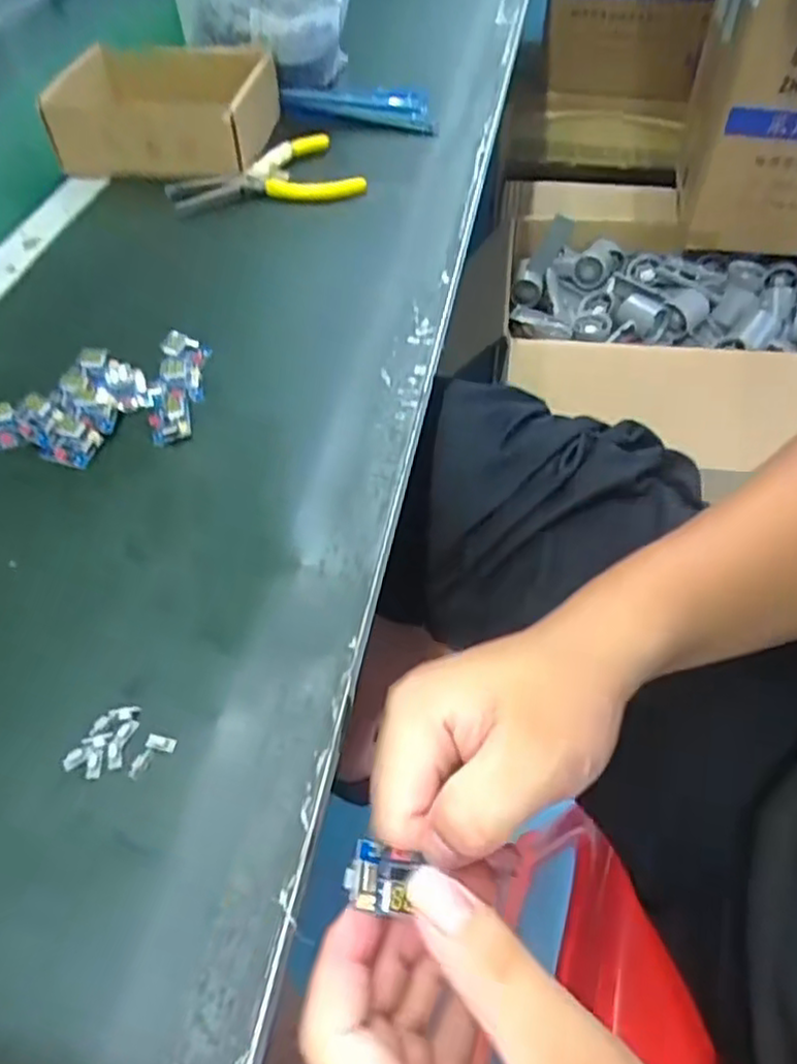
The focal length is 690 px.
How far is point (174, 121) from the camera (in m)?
0.575
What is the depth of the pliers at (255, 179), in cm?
56.9
